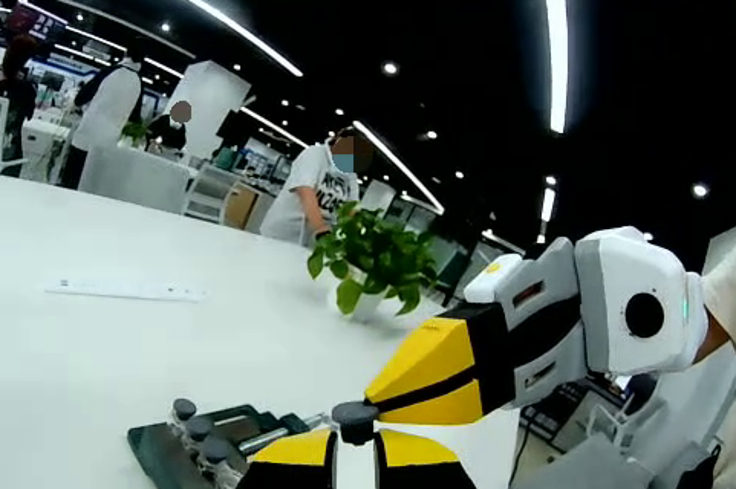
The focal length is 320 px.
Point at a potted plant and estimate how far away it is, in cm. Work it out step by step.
Pixel: (378, 259)
Edges: (350, 315), (396, 220)
Apparent span = √((396 - 350)² + (315 - 220)²) = 106 px
True span ≈ 26.3 cm
Depth = focal length · true span / apparent span = 320 · 26.3 / 106 = 79.4 cm
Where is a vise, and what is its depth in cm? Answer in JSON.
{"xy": [179, 463], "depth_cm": 17.5}
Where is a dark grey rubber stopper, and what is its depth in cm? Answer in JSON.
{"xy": [354, 417], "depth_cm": 11.2}
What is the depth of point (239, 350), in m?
0.438
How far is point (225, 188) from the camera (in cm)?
310.0
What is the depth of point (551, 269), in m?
0.140
